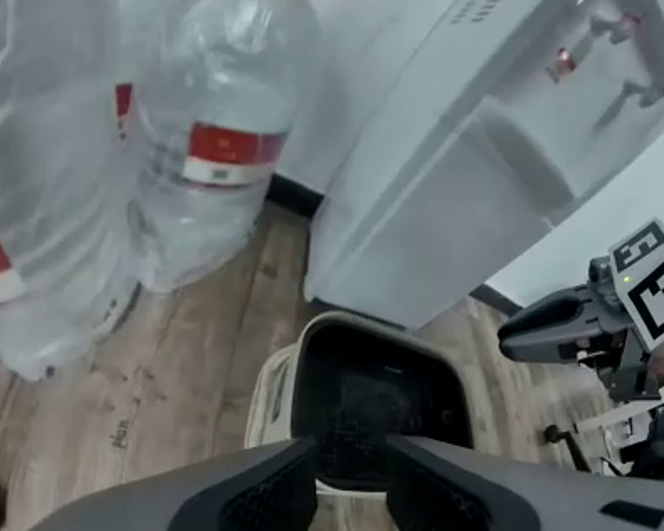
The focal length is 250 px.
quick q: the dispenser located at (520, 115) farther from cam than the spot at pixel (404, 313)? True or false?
False.
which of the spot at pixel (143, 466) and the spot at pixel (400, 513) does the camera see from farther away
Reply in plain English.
Between the spot at pixel (143, 466) and the spot at pixel (400, 513), the one lying at greater depth is the spot at pixel (143, 466).
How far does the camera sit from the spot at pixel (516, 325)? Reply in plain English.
Relative to the camera, the spot at pixel (516, 325) sits at a depth of 23.5 centimetres.
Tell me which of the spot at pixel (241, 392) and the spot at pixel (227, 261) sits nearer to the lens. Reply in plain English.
Measured from the camera, the closer of the spot at pixel (241, 392) and the spot at pixel (227, 261) is the spot at pixel (241, 392).
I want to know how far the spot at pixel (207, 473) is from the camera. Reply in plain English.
The spot at pixel (207, 473) appears at a camera distance of 5.4 centimetres.
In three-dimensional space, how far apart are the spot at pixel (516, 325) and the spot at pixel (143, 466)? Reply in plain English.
The straight-line distance between the spot at pixel (516, 325) and the spot at pixel (143, 466) is 48.4 centimetres.
